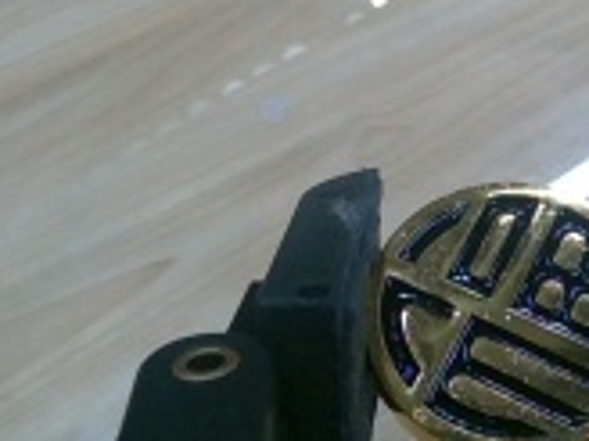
### Pick the farther one: pixel (163,285) or the lid at (210,16).
the lid at (210,16)

### How much extra depth does pixel (73,102) have over pixel (414,198)?
approx. 1.7 inches

### Pixel (62,238) is how far from the camera?
approx. 9.7 inches

